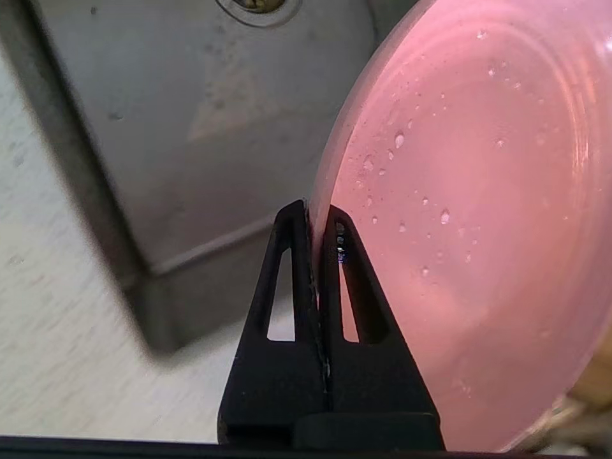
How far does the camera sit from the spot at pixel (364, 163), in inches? 5.7 inches.
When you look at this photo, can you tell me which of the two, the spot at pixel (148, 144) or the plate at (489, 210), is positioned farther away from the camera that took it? The spot at pixel (148, 144).
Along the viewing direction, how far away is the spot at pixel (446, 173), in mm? 171 millimeters.
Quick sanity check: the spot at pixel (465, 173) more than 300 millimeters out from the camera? No.
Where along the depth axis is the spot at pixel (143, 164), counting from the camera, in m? 0.424 meters.
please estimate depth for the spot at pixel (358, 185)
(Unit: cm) 14.7 centimeters.
